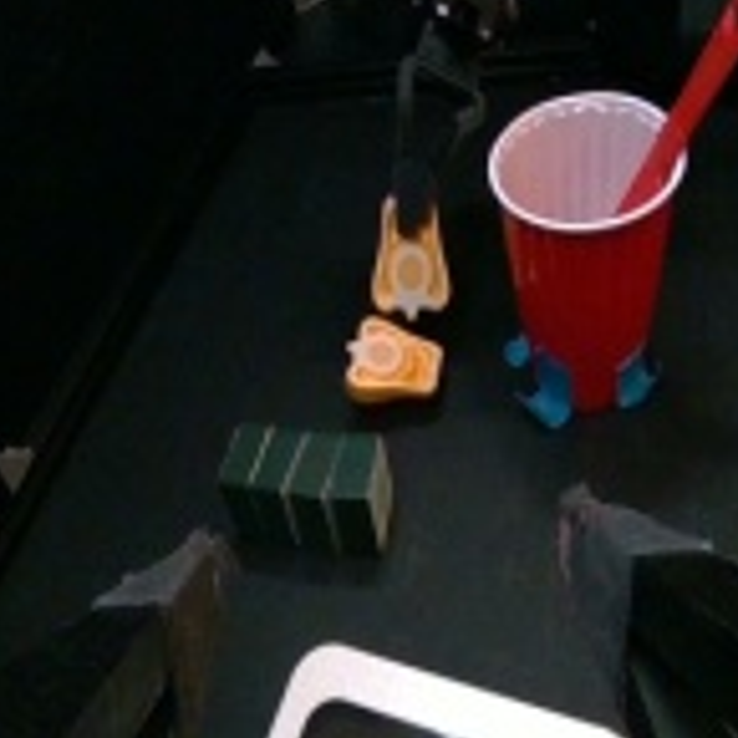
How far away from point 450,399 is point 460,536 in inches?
3.14

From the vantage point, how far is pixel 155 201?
63.6 centimetres

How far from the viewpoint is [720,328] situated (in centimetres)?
46.5

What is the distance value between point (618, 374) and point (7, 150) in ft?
1.251

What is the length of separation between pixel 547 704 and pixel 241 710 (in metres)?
0.146

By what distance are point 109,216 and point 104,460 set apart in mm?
149

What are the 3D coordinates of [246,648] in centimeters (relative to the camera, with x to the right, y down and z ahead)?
(-6.2, 10.8, 40.4)

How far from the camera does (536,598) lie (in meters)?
0.386

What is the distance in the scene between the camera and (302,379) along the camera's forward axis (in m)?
0.515

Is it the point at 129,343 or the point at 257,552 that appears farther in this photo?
the point at 129,343

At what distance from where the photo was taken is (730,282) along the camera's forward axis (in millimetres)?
484

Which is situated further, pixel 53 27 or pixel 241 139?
pixel 241 139

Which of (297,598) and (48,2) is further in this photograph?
(48,2)

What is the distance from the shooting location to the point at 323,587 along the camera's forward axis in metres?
0.416

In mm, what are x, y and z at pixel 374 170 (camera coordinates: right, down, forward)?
(4, -117, 640)

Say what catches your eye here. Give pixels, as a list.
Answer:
- glossy red cup (592, 231)
- red utensil (715, 89)

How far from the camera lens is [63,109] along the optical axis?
546mm

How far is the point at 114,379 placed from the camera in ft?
1.823
